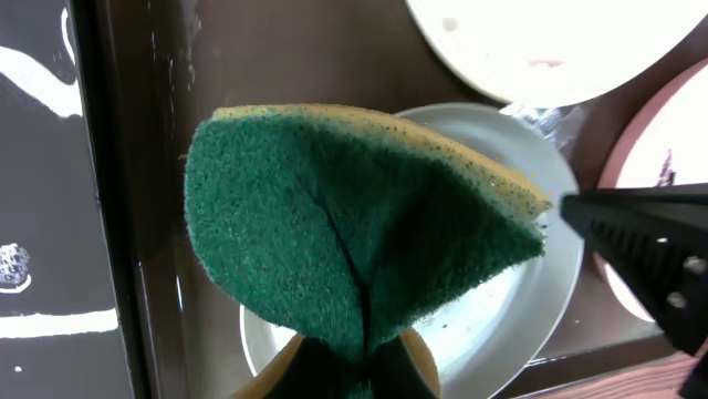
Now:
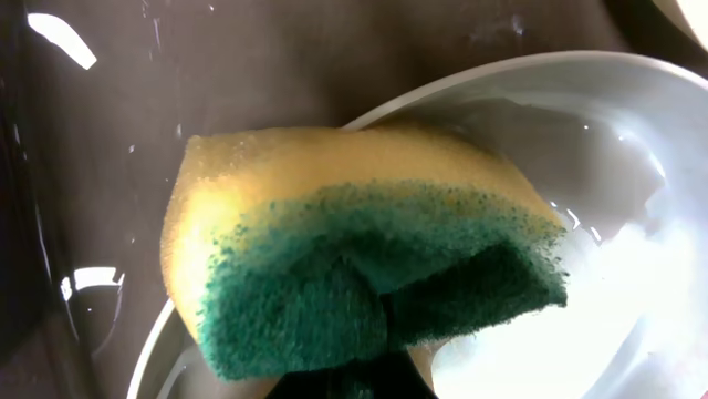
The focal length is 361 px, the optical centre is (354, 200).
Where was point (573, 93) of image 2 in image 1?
[431, 118]
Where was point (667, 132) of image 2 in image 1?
[490, 133]
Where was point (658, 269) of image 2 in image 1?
hidden
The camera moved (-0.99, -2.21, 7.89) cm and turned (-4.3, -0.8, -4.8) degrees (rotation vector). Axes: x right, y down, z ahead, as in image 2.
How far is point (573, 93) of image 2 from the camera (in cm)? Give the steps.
Same point in image 1: (431, 118)
Lens distortion: small
Without the rotation = (431, 118) rotated by (4.3, 0.8, 4.8) degrees = (446, 96)
Disparity in x = 446 - 573 = -127 px
Pixels from centre = 446 - 354 = 92 px
Depth = (focal length * move right - pixels from centre * move ahead) / disparity = (361 * (-0.99) - 92 * 7.89) / (-127) = (-357.39 - 725.88) / (-127) = -1083.27 / (-127) = 8.5 cm
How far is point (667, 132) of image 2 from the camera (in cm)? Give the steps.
Same point in image 1: (490, 133)
Lens distortion: small
Without the rotation = (490, 133) rotated by (4.3, 0.8, 4.8) degrees = (504, 116)
Disparity in x = 504 - 667 = -163 px
Pixels from centre = 504 - 354 = 150 px
Depth = (focal length * move right - pixels from centre * move ahead) / disparity = (361 * (-0.99) - 150 * 7.89) / (-163) = (-357.39 - 1183.5) / (-163) = -1540.89 / (-163) = 9.5 cm
